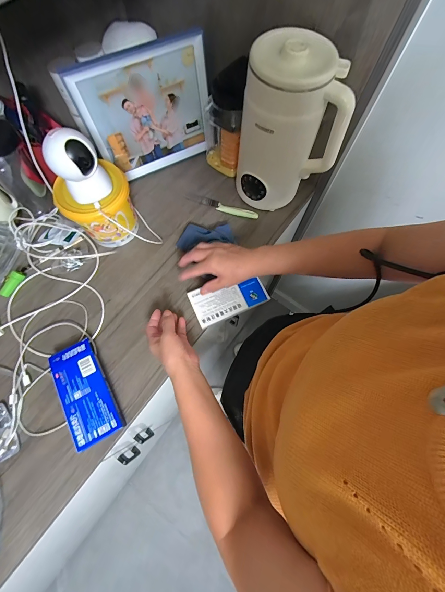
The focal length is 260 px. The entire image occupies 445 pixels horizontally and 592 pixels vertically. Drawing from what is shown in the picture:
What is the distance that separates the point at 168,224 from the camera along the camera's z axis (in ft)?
1.99

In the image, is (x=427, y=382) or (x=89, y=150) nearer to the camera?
(x=427, y=382)

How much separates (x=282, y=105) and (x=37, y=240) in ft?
1.85

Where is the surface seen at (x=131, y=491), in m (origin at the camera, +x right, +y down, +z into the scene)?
(-0.412, 0.885, 1.163)

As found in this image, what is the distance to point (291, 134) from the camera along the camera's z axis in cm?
44.6

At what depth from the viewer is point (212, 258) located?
18.01 inches

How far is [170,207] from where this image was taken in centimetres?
62.3

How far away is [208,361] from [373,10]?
129.2cm

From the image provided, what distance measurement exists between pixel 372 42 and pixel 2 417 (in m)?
0.89

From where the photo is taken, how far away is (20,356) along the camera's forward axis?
491 millimetres

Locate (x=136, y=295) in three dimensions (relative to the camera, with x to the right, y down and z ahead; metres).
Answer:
(-0.180, -0.001, 0.542)

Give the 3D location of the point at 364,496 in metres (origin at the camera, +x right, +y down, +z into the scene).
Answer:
(0.092, 0.130, 0.167)

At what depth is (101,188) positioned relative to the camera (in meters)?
0.46

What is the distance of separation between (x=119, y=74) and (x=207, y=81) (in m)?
0.19

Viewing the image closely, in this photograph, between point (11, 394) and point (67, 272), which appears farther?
point (67, 272)

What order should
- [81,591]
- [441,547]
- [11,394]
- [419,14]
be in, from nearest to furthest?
1. [441,547]
2. [419,14]
3. [11,394]
4. [81,591]

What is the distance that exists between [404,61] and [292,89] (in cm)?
22.4

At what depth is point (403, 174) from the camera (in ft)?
1.95

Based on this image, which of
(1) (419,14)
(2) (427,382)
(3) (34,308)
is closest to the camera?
(2) (427,382)

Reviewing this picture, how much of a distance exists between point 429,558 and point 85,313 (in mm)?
561

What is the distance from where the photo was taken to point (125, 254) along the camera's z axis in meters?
0.57

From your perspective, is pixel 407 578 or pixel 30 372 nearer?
pixel 407 578

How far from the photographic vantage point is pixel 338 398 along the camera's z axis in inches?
9.00
